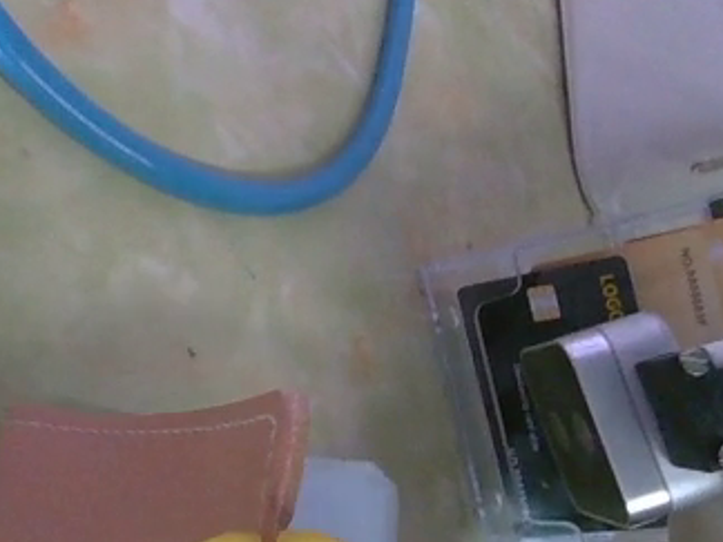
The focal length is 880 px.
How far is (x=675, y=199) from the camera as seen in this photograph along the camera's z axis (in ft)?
1.252

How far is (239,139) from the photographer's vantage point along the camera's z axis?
8.93 inches

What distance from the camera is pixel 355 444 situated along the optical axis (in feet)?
0.802

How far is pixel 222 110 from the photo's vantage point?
223 millimetres

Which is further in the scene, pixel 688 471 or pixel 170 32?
pixel 170 32

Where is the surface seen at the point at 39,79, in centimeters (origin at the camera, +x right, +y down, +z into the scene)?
(-6.5, -3.9, 17.0)

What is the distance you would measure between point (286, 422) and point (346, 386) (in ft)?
0.462

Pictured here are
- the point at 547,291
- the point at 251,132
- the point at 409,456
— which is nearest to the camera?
the point at 251,132

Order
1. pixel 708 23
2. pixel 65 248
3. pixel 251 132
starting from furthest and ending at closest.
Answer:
pixel 708 23, pixel 251 132, pixel 65 248

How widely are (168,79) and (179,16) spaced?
1.9cm

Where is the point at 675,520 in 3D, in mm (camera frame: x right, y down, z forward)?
(68, 55, 203)

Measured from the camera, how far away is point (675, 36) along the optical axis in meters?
0.383

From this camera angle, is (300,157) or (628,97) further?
(628,97)

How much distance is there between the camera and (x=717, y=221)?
0.971ft

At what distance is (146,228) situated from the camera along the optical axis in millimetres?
196

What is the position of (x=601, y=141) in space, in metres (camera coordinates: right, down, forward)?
(0.104, -0.057, 0.397)

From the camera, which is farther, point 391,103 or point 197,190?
point 391,103

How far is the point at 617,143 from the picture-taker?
0.392 m

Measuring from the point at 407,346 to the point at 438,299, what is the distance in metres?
0.025

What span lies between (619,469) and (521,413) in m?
0.104

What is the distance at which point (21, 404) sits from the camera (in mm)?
160

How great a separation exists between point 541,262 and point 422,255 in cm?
3.8
